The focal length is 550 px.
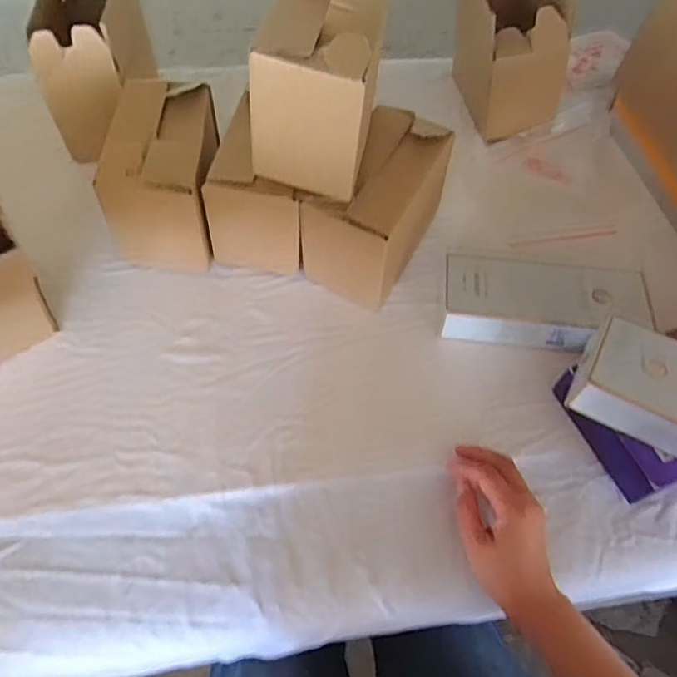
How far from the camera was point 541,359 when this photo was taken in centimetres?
57.2

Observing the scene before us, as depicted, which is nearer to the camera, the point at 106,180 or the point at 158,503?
the point at 158,503

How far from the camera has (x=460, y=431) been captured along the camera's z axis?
1.720 ft

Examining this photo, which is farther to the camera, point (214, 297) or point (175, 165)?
point (214, 297)

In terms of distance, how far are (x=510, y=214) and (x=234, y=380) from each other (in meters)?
0.429

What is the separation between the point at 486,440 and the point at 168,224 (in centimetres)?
38.6

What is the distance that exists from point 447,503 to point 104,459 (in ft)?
1.034

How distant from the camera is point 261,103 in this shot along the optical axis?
453mm

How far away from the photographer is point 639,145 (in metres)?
0.757

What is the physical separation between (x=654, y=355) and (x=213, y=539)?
406 millimetres

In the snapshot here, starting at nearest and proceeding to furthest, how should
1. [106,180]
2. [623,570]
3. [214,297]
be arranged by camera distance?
1. [623,570]
2. [106,180]
3. [214,297]

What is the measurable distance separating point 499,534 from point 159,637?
0.286m

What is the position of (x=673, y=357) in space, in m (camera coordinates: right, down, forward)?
(0.277, 0.015, 0.454)

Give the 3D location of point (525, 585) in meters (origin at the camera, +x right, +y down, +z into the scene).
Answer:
(0.146, 0.193, 0.429)

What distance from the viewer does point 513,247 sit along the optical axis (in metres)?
0.644

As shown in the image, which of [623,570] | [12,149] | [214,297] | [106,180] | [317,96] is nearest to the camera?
[317,96]

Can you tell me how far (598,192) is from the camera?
28.67 inches

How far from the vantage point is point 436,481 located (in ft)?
1.633

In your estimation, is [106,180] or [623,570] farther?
[106,180]

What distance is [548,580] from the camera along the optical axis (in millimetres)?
436

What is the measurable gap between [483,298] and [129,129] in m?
0.403

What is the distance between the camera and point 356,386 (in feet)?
1.814

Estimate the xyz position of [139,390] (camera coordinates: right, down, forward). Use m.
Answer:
(-0.196, 0.051, 0.541)
